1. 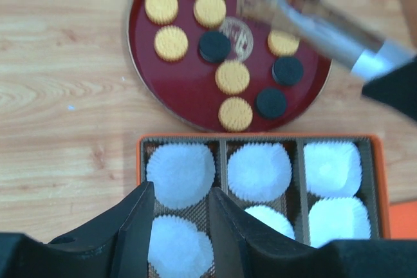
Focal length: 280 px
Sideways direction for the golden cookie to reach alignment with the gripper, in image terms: left.
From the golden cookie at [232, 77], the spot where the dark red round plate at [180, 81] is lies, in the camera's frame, 8 centimeters left, 1 centimeter down and 0 centimeters forward.
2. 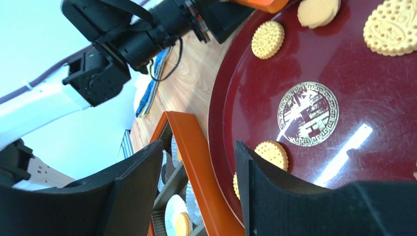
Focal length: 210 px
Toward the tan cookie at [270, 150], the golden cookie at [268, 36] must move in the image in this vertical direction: down.
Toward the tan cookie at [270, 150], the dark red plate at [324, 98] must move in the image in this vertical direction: down.
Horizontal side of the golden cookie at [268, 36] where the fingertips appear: left
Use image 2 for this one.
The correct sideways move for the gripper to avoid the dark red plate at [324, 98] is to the left.
